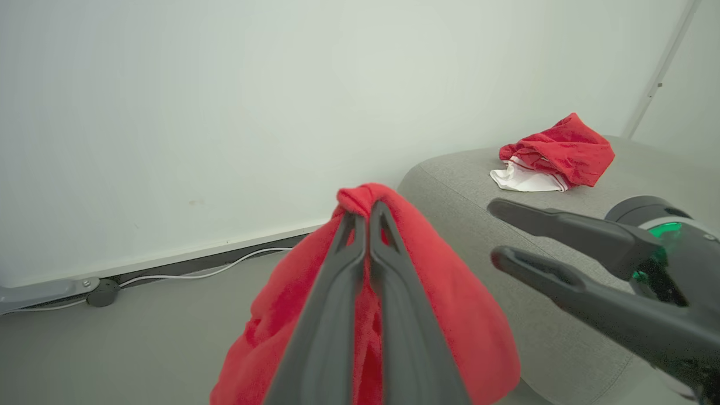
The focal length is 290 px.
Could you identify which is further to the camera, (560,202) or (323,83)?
(323,83)

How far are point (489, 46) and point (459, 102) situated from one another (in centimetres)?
14.8

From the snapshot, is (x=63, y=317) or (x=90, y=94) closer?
(x=90, y=94)

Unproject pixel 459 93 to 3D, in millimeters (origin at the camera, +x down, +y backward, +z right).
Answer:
(-290, -750, 263)

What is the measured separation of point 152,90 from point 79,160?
0.164 metres

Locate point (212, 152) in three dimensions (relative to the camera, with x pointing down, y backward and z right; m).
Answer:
(-0.096, -0.535, -0.280)

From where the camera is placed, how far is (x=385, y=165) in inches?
30.38

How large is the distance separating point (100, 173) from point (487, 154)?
29.66 inches

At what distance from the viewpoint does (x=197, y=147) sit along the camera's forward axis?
0.517 meters

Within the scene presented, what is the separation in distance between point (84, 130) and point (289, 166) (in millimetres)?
347

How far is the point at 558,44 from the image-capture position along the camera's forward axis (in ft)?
2.676

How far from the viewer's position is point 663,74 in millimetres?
1119

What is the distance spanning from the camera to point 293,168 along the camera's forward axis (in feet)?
2.095

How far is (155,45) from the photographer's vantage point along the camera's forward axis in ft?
1.342

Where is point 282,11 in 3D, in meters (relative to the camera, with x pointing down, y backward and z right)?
(-0.321, -0.465, -0.130)

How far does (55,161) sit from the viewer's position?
42.0 centimetres

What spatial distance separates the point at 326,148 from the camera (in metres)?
0.653

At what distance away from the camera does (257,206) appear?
0.647 meters

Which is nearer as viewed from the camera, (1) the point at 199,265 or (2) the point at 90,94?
(2) the point at 90,94

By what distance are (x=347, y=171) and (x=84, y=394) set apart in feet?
2.049

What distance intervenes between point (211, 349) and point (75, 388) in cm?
20.2
